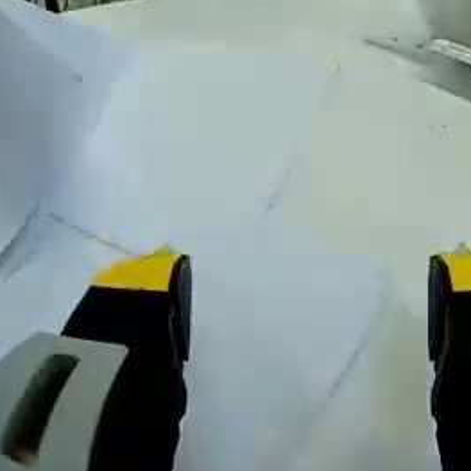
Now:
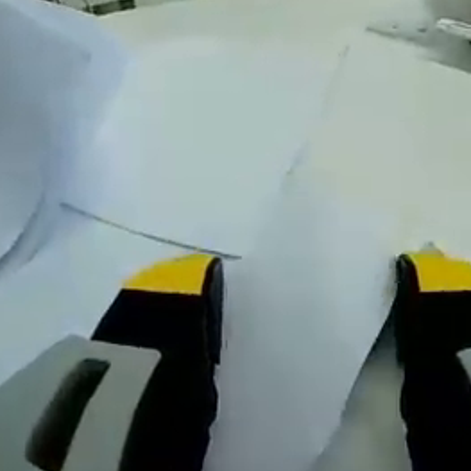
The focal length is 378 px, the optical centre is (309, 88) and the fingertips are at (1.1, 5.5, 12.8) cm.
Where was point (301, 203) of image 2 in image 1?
[285, 222]
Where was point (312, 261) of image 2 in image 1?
[288, 283]
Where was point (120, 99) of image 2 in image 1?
[116, 102]
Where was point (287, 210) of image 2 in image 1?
[271, 228]
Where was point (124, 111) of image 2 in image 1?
[121, 118]
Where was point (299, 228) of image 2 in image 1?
[279, 250]
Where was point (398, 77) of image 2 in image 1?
[390, 97]
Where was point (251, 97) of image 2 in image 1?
[243, 111]
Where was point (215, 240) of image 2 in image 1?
[197, 252]
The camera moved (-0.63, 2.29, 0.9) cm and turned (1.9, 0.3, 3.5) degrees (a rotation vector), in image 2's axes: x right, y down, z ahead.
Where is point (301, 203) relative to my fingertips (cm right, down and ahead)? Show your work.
In image 1: (285, 222)
Lens distortion: too large to triangulate
Estimated depth ~ 15.9 cm
Right of the camera ~ -0.3 cm
Down from the camera ~ 5.0 cm
From the fingertips = (right, down, depth) - fingertips = (-0.3, 5.0, 15.9) - (1.1, 5.5, 12.8) = (-1.4, -0.5, 3.1) cm
Between the fingers? no
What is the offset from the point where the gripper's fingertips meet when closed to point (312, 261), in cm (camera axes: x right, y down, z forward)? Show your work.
In image 1: (288, 283)
Lens distortion: too large to triangulate
Estimated depth ~ 12.6 cm
Right of the camera ~ 0.1 cm
Down from the camera ~ 6.2 cm
From the fingertips = (right, down, depth) - fingertips = (0.1, 6.2, 12.6) - (1.1, 5.5, 12.8) = (-1.0, 0.7, -0.2) cm
Between the fingers? yes
